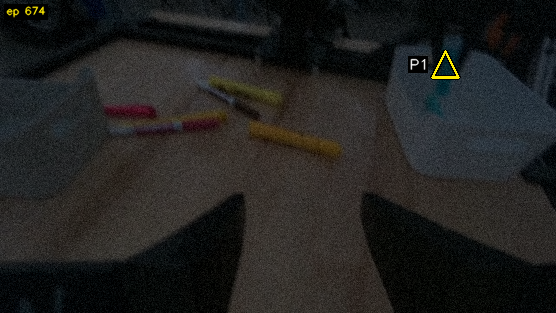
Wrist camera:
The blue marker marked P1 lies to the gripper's right.
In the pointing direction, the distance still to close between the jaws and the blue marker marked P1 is 244 mm.
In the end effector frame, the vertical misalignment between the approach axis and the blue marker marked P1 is 48 mm up.
